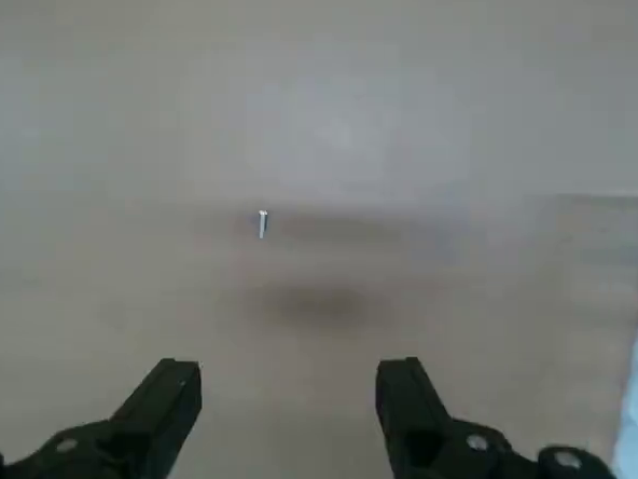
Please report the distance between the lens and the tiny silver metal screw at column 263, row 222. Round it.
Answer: about 41 centimetres
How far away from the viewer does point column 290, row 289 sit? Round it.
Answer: about 42 centimetres
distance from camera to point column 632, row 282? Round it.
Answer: about 40 centimetres
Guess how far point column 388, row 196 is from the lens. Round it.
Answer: about 40 centimetres
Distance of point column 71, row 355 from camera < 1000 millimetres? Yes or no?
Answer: yes
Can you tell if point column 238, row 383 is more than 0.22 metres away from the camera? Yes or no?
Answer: yes
